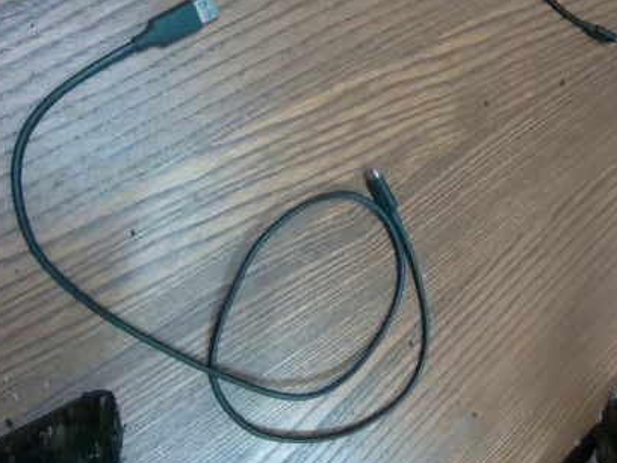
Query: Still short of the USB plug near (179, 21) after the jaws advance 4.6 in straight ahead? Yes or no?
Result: yes
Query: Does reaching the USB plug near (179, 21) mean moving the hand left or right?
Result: left
